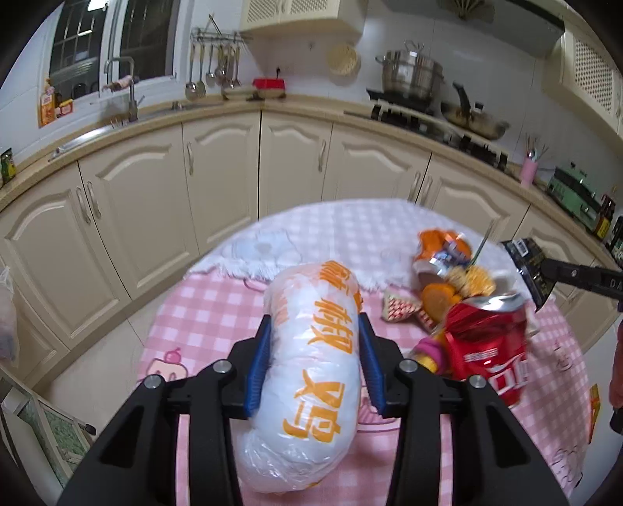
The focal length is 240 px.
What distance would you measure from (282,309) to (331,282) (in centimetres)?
2.7

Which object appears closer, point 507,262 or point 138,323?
point 507,262

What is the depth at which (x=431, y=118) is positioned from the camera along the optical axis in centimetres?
72.2

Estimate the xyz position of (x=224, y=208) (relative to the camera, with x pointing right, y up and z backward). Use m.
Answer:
(-0.446, 0.263, -1.125)

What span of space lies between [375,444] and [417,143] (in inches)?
33.43

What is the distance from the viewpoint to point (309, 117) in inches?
34.89

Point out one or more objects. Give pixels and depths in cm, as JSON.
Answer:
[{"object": "crushed red can", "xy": [487, 343], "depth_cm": 13.8}, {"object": "orange packet", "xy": [440, 245], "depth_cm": 23.6}]

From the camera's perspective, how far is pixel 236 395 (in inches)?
2.51

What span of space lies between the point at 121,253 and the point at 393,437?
102.5 centimetres

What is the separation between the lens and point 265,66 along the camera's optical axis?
1363 mm

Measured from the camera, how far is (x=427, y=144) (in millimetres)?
688

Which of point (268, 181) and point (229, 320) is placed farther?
point (268, 181)

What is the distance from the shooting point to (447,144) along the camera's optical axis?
0.693 metres

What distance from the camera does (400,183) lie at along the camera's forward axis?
32.49 inches

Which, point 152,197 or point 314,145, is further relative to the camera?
point 314,145

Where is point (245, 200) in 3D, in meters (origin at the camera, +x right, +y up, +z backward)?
(-0.367, 0.323, -1.233)

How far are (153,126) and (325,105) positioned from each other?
0.996m

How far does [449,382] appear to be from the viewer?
2.62 inches
